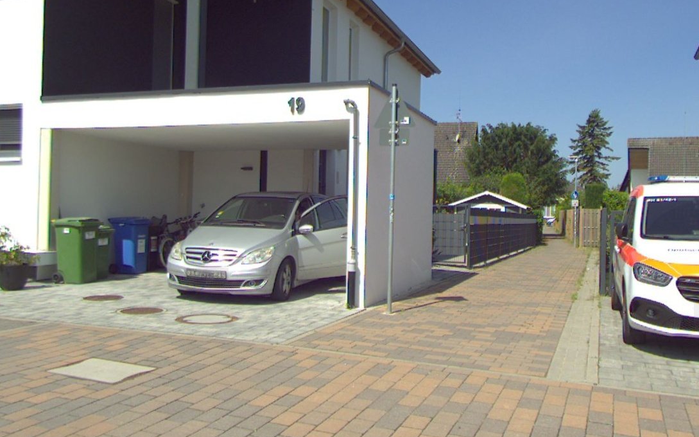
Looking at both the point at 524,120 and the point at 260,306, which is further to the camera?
the point at 524,120

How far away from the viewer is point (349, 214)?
875 centimetres

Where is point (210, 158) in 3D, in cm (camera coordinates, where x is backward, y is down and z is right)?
(-1453, -133, -321)

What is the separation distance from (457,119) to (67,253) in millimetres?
50110

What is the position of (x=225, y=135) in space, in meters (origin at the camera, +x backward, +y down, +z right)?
(-12.05, -1.52, -2.38)

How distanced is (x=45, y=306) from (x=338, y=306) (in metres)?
3.75

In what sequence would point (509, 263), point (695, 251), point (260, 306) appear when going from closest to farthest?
point (695, 251) < point (260, 306) < point (509, 263)

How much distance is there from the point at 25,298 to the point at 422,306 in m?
5.39

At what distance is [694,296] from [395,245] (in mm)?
5177

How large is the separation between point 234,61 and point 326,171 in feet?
10.7

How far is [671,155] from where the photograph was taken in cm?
5143

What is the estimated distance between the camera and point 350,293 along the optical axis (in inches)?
348

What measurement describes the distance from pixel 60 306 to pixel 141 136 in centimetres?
539

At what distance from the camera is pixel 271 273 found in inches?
352

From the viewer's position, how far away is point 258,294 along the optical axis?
922 centimetres

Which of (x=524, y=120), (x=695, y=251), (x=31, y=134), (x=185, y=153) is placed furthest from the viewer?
(x=524, y=120)

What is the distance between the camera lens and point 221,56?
1435 cm

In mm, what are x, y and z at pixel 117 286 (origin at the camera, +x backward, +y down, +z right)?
(-9961, 1029, -3658)

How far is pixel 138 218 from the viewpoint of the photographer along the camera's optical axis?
1215cm

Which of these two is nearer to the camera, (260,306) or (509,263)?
(260,306)

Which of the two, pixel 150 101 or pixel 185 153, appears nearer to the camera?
pixel 150 101

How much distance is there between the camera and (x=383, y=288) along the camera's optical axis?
8527mm

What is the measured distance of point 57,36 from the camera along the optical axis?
1118 centimetres
